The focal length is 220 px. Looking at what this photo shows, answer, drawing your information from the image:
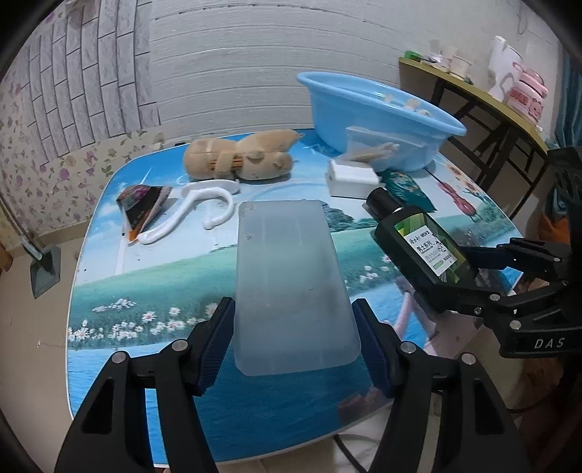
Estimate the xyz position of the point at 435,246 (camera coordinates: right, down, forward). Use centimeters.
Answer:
(11.2, 0.3, 14.8)

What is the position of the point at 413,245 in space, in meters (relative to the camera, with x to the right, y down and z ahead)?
(0.090, 0.002, 0.149)

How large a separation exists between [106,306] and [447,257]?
0.860 feet

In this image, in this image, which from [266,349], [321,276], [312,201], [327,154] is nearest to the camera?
[266,349]

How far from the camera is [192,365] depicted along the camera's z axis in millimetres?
65

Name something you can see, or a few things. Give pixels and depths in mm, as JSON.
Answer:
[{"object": "frosted plastic box", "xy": [291, 284], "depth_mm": 113}]

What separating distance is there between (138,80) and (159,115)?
159 mm

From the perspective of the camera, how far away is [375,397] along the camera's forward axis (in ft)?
0.332

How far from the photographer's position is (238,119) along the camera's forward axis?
0.681 meters

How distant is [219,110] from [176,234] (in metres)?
0.660

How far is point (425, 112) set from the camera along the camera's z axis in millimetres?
280

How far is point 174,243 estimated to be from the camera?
16.3cm

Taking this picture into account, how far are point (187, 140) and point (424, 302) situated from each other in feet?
2.728

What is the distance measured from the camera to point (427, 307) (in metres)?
0.142

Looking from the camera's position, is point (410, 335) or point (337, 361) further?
point (410, 335)

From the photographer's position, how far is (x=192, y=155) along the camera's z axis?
18.5 centimetres

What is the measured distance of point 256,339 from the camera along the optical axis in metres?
0.093

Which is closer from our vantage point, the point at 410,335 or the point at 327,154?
the point at 410,335
